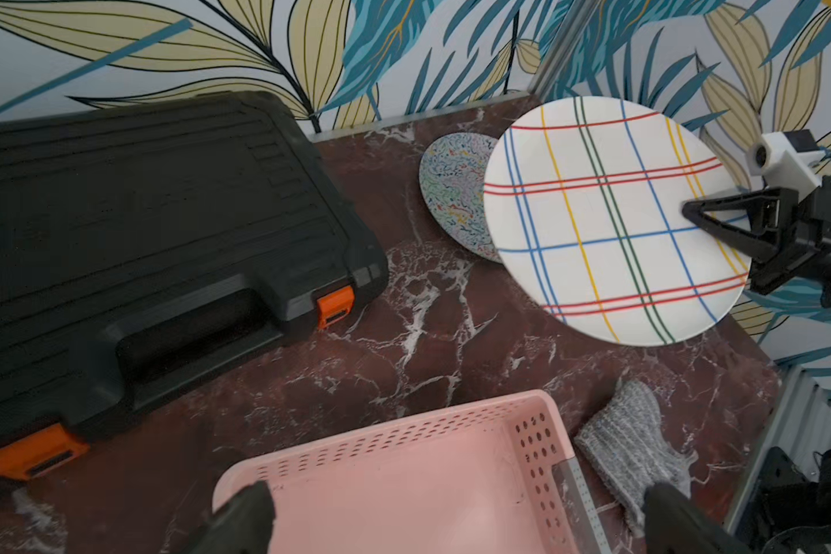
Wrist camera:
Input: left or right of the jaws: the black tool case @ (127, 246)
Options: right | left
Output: left
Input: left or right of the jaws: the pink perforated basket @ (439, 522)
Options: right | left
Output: left
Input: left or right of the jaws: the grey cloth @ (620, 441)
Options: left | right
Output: right
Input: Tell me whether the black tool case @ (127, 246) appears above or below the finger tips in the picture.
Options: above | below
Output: above
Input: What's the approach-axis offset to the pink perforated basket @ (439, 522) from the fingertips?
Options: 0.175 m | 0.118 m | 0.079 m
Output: 0.175 m
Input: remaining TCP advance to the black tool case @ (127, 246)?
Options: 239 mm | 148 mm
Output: 239 mm
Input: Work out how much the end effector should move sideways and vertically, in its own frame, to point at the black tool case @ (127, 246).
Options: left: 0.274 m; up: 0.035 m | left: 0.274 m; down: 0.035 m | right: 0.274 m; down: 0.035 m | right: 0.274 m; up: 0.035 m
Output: left: 0.274 m; down: 0.035 m
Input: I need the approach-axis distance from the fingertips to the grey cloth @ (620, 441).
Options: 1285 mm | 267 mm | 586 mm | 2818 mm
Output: 267 mm
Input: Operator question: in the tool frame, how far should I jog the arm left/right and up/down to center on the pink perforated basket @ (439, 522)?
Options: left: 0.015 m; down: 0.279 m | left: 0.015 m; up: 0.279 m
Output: left: 0.015 m; down: 0.279 m
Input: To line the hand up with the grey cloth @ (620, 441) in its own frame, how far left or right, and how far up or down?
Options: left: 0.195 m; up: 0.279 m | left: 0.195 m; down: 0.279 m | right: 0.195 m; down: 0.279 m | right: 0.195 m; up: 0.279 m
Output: right: 0.195 m; down: 0.279 m
